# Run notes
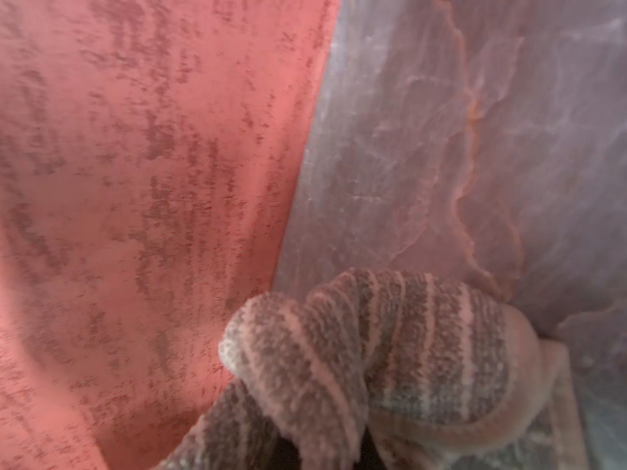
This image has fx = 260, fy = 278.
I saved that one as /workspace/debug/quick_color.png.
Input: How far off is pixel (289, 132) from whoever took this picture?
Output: 10.0 in
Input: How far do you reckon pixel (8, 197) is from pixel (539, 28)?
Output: 12.5 in
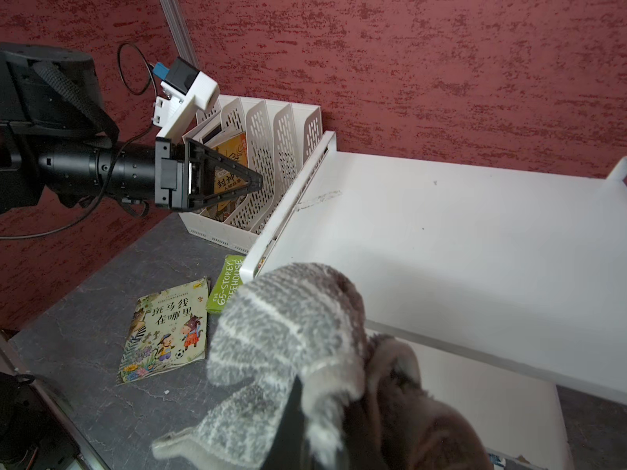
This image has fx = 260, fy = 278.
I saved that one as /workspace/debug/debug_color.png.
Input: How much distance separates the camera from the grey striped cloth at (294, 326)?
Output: 3.0 in
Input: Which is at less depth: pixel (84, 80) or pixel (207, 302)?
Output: Pixel (84, 80)
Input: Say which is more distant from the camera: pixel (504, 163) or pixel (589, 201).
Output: Pixel (504, 163)
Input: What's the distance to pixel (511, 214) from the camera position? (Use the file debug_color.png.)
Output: 9.0 in
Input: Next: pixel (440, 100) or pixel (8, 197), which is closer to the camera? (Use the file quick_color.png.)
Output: Pixel (440, 100)
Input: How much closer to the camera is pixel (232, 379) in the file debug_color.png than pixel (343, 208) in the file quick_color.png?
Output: 3.9 in
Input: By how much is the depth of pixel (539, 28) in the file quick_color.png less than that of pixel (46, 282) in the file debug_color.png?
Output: 23.5 in
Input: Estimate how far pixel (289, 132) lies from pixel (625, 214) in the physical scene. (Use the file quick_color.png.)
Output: 9.1 in
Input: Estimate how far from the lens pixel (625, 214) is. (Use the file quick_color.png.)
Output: 2.8 in
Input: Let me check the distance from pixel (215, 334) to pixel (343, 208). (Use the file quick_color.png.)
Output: 12.2 in
